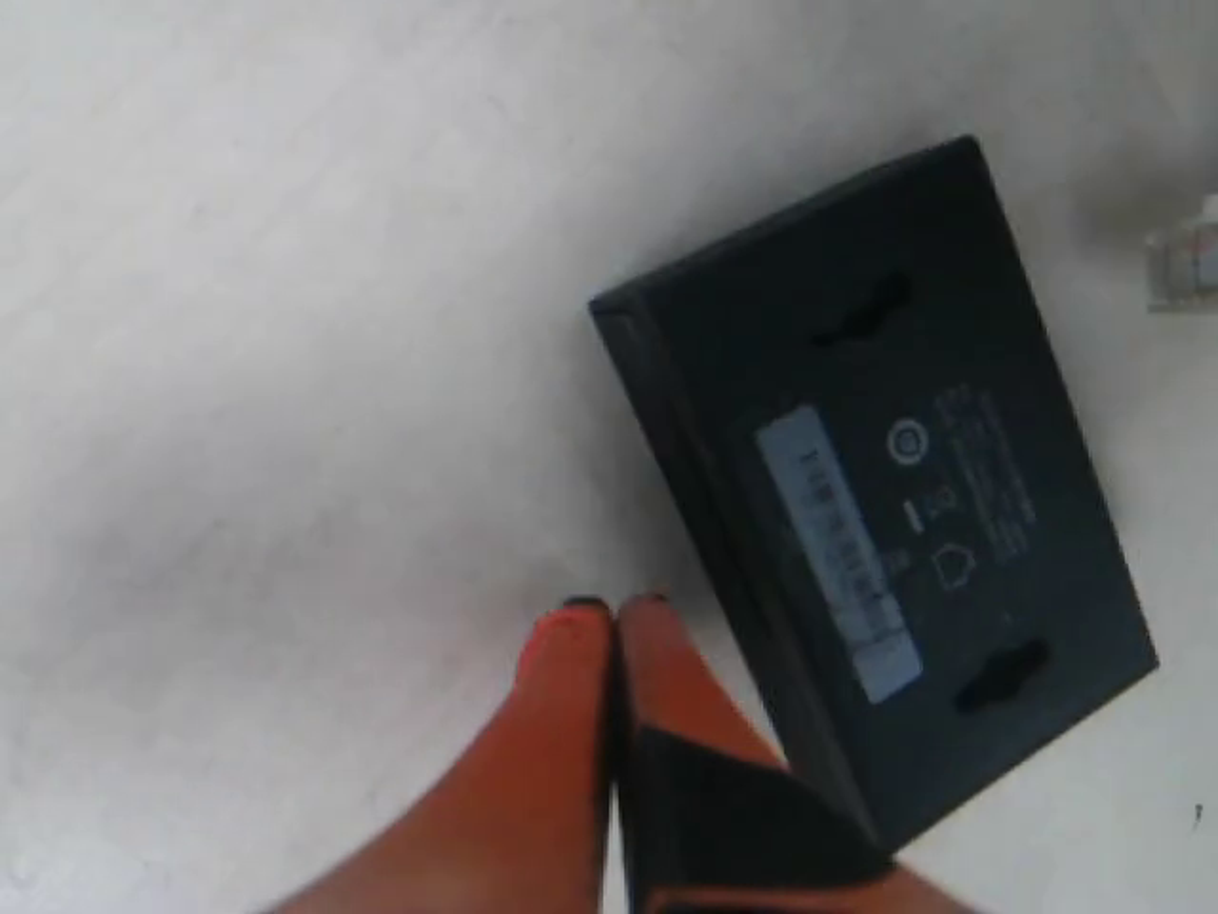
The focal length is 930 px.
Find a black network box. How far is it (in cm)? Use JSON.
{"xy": [847, 391], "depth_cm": 12.2}
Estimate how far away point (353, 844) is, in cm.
12.7
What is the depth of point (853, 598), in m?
0.12
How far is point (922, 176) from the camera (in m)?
0.12
